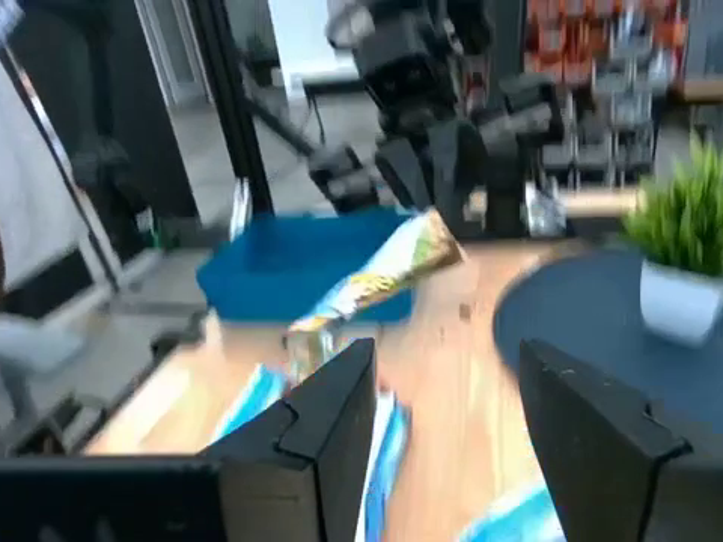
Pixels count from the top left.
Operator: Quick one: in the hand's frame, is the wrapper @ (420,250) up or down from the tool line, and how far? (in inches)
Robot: down by 1.1 inches
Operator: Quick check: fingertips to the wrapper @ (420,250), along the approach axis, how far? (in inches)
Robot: 6.4 inches
